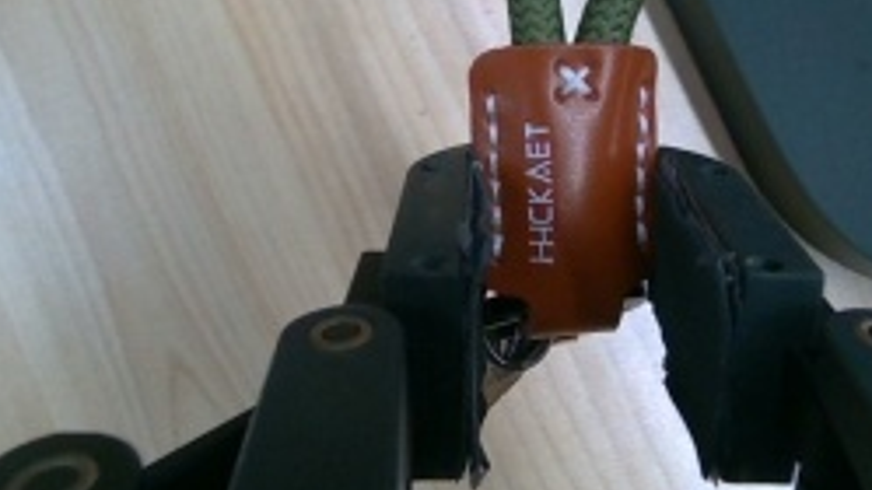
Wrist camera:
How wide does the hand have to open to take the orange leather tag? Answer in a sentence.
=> The physical width of the orange leather tag comes out to 0.8 inches.
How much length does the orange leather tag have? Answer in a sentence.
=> In real life, the orange leather tag is about 1.4 inches long.
